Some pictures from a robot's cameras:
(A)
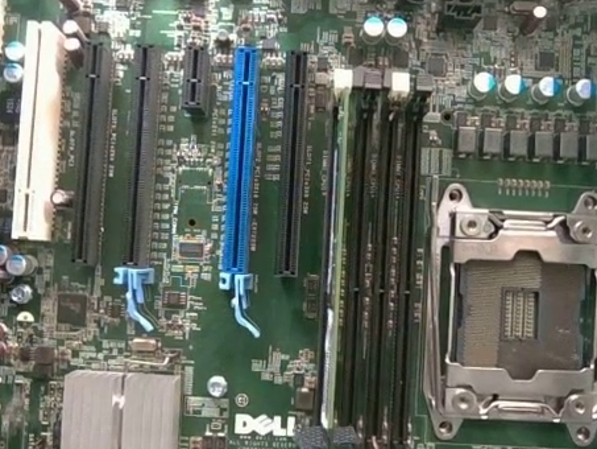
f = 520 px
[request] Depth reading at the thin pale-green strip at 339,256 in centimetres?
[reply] I'd estimate 19.1 cm.
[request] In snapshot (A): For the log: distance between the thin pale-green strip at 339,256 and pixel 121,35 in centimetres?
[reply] 13.2 cm or so.
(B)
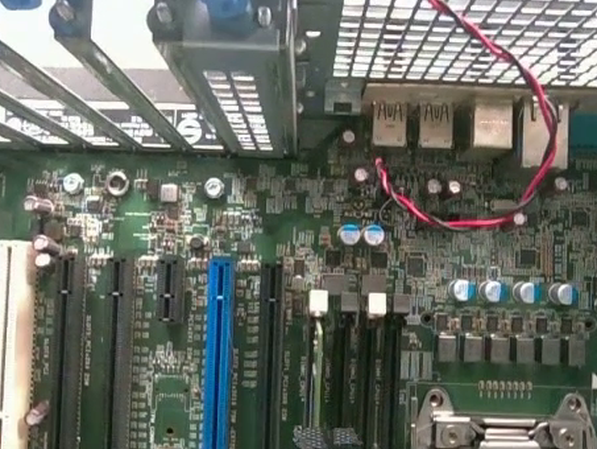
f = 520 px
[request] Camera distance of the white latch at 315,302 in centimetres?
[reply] It's about 19.4 cm away.
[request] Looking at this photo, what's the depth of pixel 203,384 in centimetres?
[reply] Estimated at 21.0 cm.
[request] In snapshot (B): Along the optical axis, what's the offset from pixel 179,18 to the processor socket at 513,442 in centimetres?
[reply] The processor socket at 513,442 sits 9.2 cm further back.
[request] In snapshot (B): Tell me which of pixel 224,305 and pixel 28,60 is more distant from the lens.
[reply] Pixel 224,305, it's more distant.
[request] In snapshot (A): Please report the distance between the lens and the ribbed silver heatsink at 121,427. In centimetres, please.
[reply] I'd say 20.0 cm.
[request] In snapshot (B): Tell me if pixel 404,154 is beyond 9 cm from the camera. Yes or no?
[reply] Yes
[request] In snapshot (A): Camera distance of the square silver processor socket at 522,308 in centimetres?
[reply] It's 21.0 cm away.
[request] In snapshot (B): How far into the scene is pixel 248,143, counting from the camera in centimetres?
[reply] Depth: 19.4 cm.
